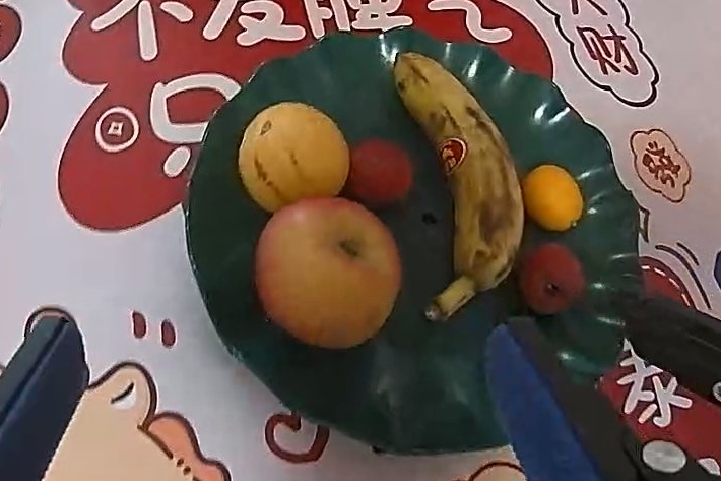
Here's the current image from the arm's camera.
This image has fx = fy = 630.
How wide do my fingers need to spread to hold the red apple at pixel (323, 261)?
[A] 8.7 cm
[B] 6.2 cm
B
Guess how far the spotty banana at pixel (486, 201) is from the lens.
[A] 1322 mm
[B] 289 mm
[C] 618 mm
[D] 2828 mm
B
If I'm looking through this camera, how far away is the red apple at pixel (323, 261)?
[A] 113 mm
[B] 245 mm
B
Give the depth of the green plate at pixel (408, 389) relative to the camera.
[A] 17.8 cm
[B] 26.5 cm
B
